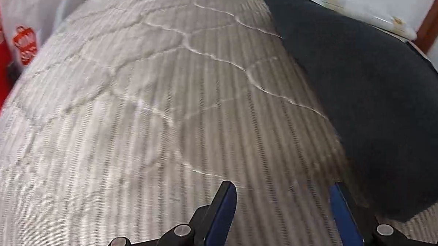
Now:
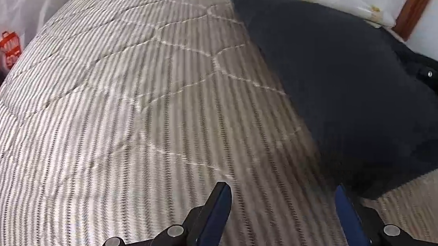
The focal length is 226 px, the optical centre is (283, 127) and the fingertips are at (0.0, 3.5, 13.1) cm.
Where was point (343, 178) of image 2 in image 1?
[369, 195]
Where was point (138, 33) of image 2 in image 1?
[166, 39]
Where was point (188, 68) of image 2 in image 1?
[221, 81]
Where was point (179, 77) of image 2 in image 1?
[212, 90]
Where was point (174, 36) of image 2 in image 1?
[203, 45]
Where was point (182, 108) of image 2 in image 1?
[218, 126]
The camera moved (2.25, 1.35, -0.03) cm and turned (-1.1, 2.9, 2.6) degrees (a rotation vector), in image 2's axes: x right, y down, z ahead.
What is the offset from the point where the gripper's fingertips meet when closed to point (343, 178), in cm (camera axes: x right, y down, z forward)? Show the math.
Match in image 1: (369, 195)
Lens distortion: too large to triangulate
Estimated depth ≈ 16.3 cm
Right of the camera ≈ 4.6 cm
Down from the camera ≈ 3.8 cm
From the fingertips = (right, down, depth) − fingertips = (4.6, 3.8, 16.3) − (0.0, 3.5, 13.1) = (4.6, 0.3, 3.2) cm
If I closed now, would that point be between the fingertips? no
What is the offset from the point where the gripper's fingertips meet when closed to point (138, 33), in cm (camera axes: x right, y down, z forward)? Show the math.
Match in image 1: (166, 39)
Lens distortion: too large to triangulate
Estimated depth ≈ 22.1 cm
Right of the camera ≈ -18.0 cm
Down from the camera ≈ -11.8 cm
From the fingertips = (right, down, depth) − fingertips = (-18.0, -11.8, 22.1) − (0.0, 3.5, 13.1) = (-18.0, -15.3, 9.0) cm
If I closed now, would that point be between the fingertips? no
